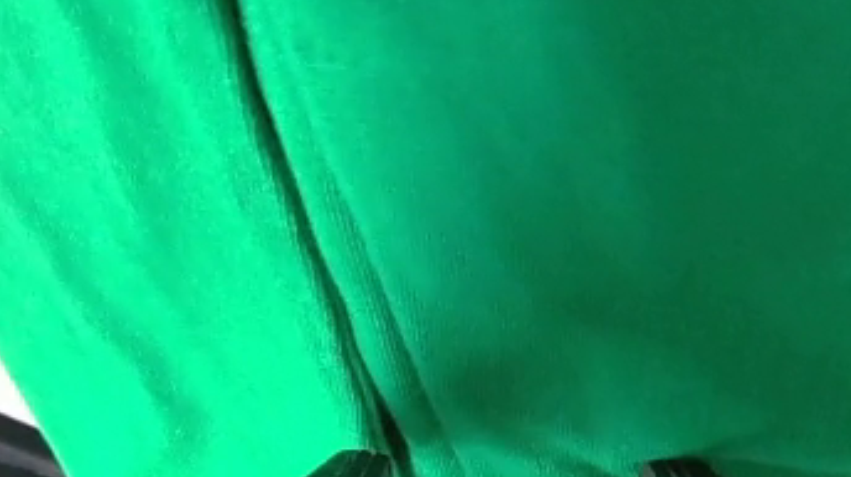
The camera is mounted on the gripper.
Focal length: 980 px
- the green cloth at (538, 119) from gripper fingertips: 2.4 in
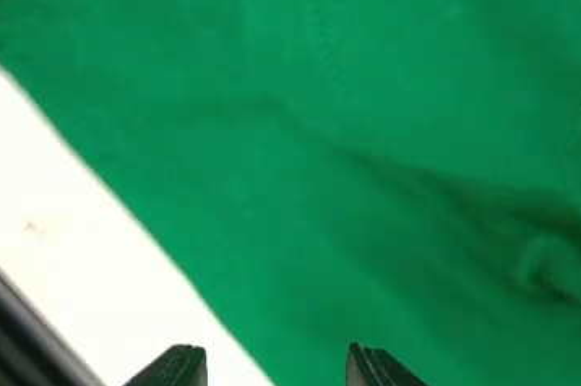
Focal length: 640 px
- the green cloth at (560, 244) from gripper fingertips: 3.2 in
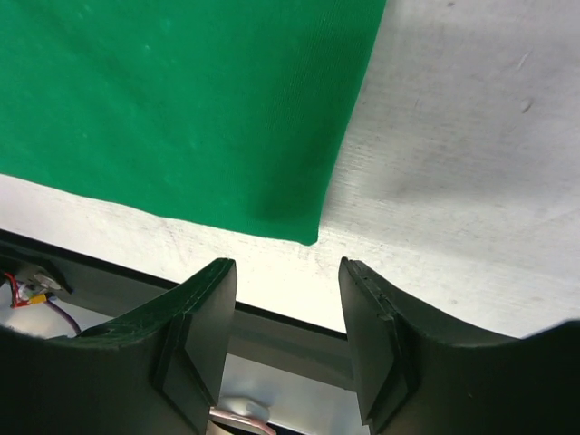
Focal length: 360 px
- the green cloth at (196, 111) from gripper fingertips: 2.7 in
